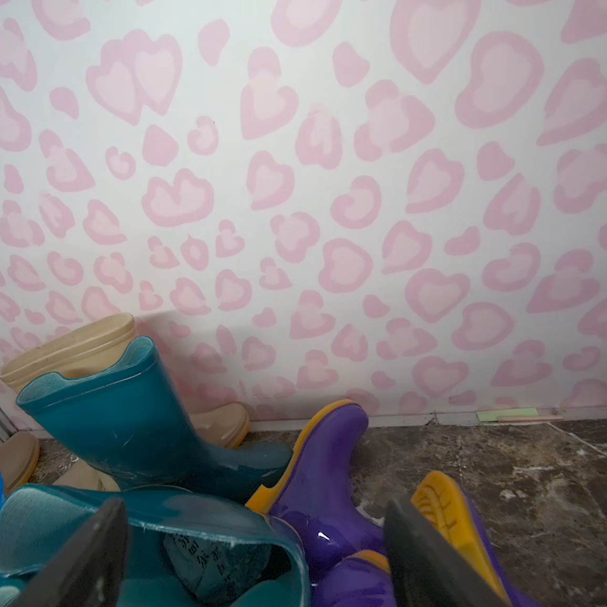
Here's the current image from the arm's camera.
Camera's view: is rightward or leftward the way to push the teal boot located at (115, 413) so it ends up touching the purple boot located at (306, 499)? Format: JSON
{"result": "rightward"}
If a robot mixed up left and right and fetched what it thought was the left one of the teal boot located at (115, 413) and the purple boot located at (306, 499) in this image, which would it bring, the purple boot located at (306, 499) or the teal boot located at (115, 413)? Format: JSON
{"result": "the purple boot"}
